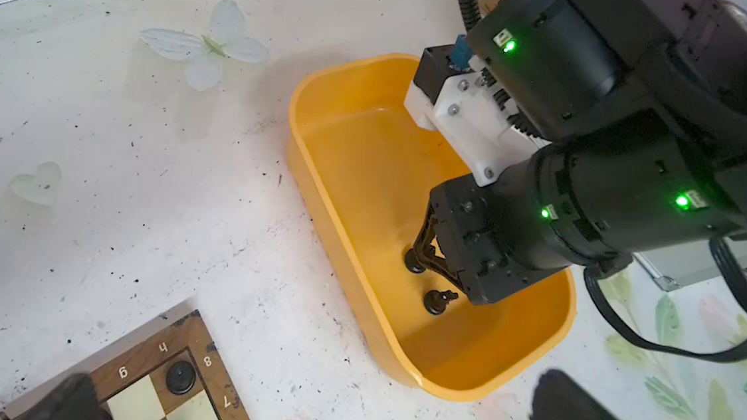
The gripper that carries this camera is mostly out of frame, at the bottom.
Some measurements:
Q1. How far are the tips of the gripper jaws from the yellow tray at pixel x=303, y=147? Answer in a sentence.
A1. The gap from the gripper tips to the yellow tray at pixel x=303, y=147 is around 24.1 cm.

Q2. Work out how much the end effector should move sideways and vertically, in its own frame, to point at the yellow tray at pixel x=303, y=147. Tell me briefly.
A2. You'd move 0.8 cm left and 6.1 cm down.

